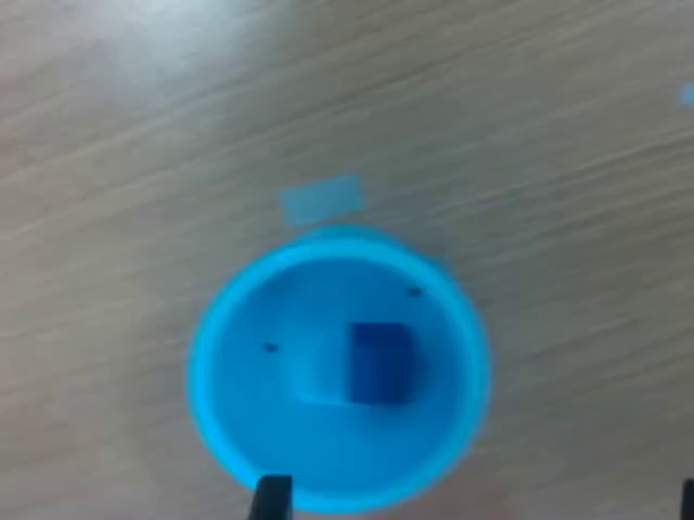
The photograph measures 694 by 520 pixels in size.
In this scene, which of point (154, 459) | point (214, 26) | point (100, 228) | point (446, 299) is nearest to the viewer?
point (446, 299)

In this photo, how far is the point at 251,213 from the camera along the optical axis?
0.926ft

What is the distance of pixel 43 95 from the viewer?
0.887ft

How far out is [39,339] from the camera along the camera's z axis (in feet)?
0.98

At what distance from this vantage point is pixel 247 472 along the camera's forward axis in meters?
0.23

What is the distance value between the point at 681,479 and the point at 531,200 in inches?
6.06

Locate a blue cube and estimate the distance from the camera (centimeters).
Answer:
[381, 364], 26.8 centimeters

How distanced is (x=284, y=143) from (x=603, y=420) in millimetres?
191

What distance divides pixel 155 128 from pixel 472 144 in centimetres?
13.0

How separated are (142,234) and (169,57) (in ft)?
0.24

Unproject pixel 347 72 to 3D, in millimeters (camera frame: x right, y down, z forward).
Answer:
(1, -77, 267)

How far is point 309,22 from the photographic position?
0.861 ft

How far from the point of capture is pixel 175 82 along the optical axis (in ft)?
0.88

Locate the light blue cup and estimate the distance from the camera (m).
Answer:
(339, 374), 0.293 m

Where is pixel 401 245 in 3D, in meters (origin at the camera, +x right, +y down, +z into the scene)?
(0.024, -0.007, 0.285)

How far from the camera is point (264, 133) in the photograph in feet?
0.90

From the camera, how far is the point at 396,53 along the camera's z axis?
0.27 meters

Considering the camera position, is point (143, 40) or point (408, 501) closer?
point (143, 40)
